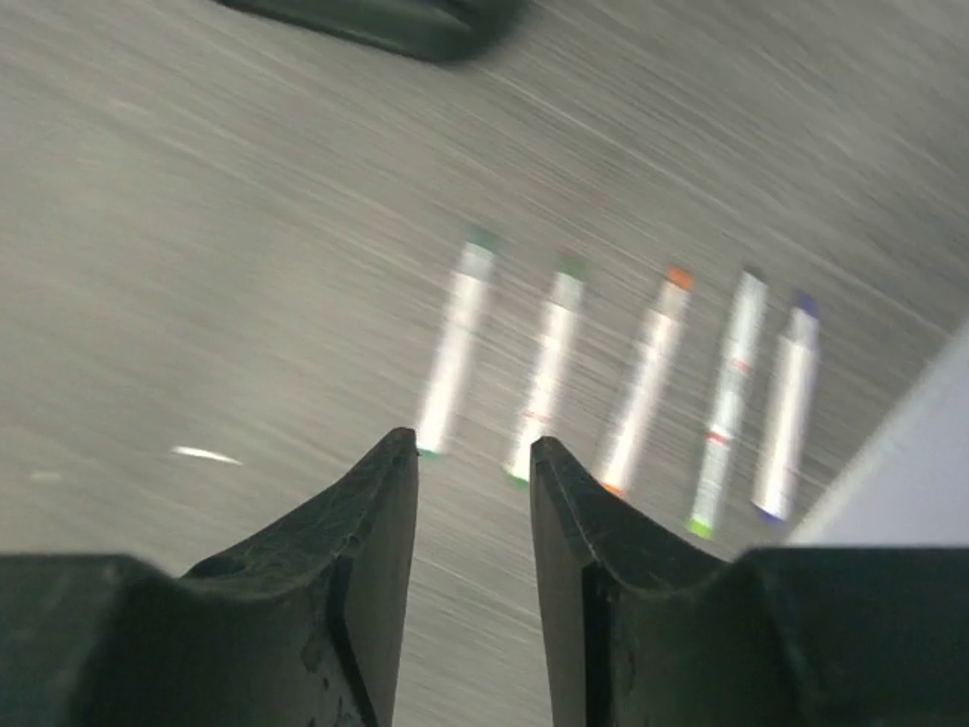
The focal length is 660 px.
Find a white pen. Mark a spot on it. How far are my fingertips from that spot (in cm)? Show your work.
Where the fingertips would meet: at (471, 451), depth: about 14.9 cm
White pen: at (753, 291), depth: about 29.3 cm
Ahead = object depth - fingertip depth = 29.3 - 14.9 = 14.4 cm
Right of the fingertips: about 12.4 cm
Down from the fingertips: about -5.4 cm
Distance = sqrt(ahead^2 + right^2 + down^2) = sqrt(14.4^2 + 12.4^2 + (-5.4)^2) = 19.8 cm
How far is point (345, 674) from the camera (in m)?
0.08
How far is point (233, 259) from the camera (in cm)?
30.1
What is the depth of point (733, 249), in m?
0.29
